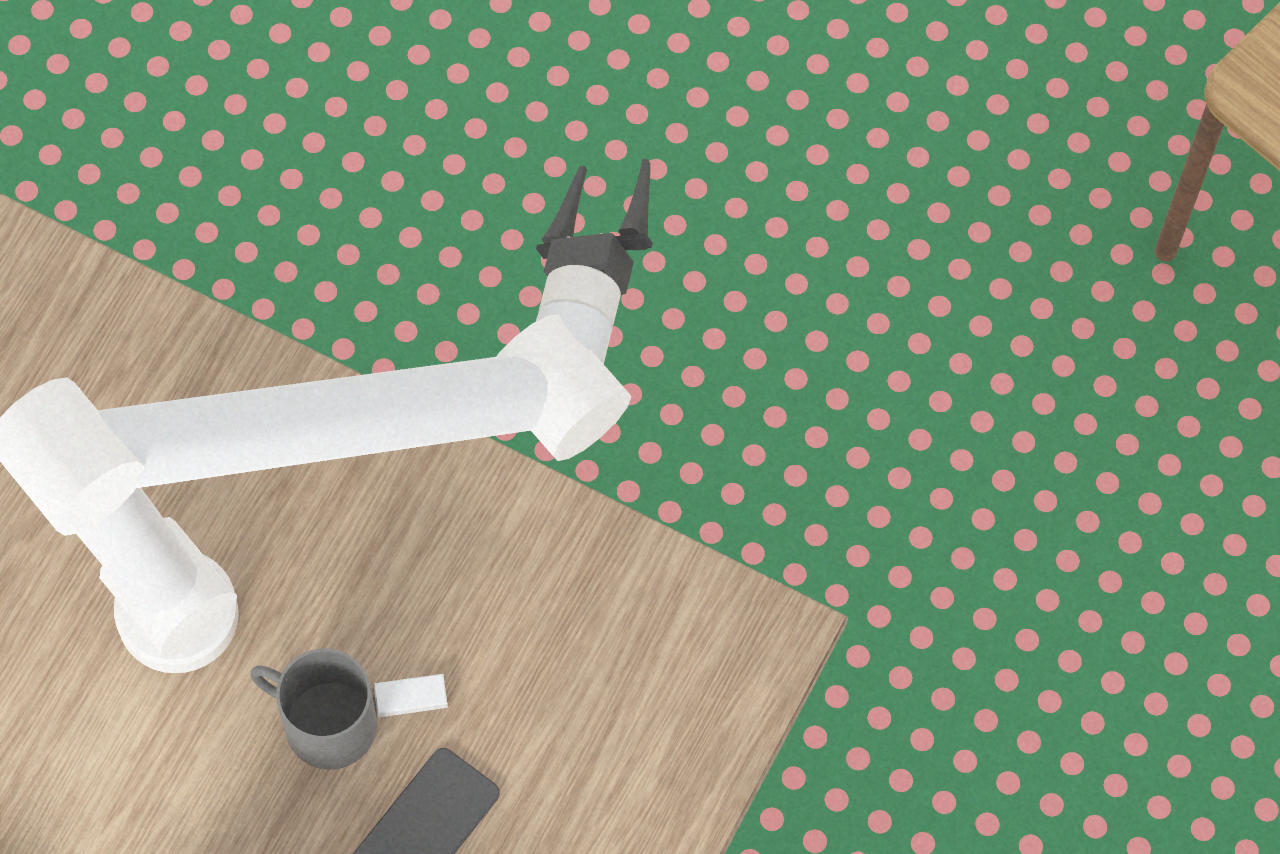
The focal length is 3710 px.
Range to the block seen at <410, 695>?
3.55 m
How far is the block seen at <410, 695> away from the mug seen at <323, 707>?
0.09 m
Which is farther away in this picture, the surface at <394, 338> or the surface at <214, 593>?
The surface at <394, 338>
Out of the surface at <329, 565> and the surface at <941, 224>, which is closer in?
The surface at <329, 565>
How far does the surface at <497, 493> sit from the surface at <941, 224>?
1.24 m
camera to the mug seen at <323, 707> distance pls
3.56 m
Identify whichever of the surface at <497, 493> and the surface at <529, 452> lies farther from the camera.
The surface at <529, 452>
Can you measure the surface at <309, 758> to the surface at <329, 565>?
0.20 m
